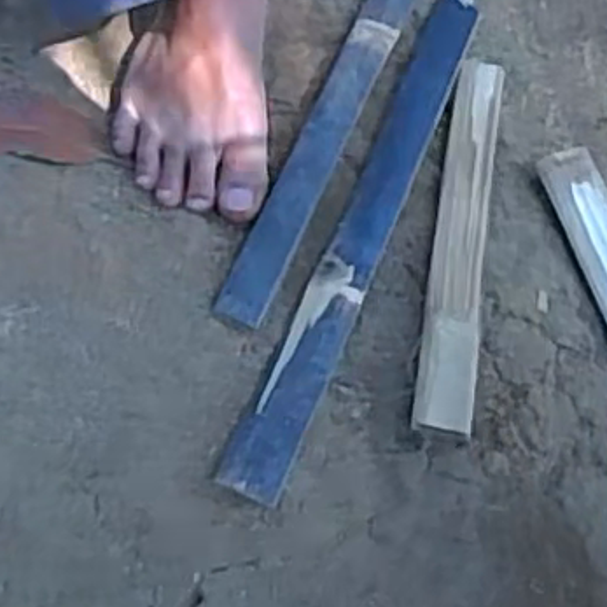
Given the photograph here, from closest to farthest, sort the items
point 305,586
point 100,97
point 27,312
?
point 305,586 → point 27,312 → point 100,97

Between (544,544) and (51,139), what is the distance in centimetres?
41.0

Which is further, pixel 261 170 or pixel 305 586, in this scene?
pixel 261 170

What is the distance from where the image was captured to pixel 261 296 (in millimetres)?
642

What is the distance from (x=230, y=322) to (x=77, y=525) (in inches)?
5.78

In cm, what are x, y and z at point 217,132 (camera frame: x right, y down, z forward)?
(-5.6, -11.2, 68.1)

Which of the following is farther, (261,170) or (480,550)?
(261,170)

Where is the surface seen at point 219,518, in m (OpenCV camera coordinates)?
(-0.047, 0.121, 0.588)

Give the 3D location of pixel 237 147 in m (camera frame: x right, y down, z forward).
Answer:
(-0.043, -0.102, 0.681)

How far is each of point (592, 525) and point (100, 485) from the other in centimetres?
28.0

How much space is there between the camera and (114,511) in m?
0.590

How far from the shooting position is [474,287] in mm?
646

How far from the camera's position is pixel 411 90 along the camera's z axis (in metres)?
0.727

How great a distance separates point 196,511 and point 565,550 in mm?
209

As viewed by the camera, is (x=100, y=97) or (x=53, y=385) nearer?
(x=53, y=385)

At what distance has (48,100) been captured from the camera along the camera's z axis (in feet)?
2.374

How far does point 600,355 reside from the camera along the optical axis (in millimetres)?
631

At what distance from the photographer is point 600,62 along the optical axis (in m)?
0.764

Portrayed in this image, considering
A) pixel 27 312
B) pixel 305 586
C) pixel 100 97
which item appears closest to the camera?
pixel 305 586

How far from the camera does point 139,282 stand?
0.652 metres

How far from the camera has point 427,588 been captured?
57.7 centimetres

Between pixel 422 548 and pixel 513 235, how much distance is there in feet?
0.708

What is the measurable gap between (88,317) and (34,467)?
0.317 feet
